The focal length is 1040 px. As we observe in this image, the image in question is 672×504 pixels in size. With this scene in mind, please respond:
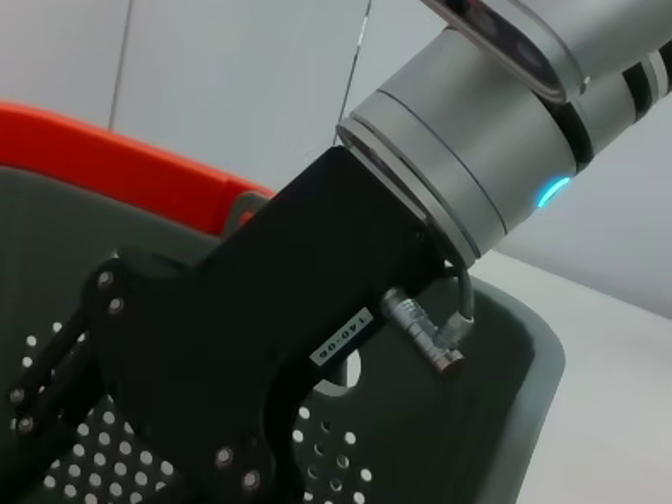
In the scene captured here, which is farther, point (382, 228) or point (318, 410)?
point (318, 410)

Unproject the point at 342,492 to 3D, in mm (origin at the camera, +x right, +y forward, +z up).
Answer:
(2, 397, -90)

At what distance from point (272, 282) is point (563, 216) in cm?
70.6

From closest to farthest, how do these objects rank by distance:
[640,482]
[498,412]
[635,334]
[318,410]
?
[498,412] < [318,410] < [640,482] < [635,334]

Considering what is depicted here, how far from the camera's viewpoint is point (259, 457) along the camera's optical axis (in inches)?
10.34

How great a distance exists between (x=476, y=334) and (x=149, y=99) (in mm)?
375

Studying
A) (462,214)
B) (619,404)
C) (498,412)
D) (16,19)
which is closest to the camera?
(462,214)

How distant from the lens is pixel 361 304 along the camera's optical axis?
10.45 inches

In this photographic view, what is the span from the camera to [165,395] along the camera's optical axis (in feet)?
0.905

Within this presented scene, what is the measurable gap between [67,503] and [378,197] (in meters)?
0.252

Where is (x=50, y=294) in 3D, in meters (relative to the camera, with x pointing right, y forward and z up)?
(-0.117, 0.425, -0.017)

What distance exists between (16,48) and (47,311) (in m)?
0.169

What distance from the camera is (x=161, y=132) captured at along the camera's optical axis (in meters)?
0.697

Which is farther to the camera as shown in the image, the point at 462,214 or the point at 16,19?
the point at 16,19

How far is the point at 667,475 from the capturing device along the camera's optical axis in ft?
2.183

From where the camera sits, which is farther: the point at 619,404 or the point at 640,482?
the point at 619,404

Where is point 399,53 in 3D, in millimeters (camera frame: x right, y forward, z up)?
(58, 955, 183)

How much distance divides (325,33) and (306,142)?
0.108 meters

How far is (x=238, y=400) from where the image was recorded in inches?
10.54

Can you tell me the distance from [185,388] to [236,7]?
499 mm

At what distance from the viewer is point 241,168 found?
0.841 meters

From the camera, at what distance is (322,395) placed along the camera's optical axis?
395 mm

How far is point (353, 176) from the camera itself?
27.2 centimetres
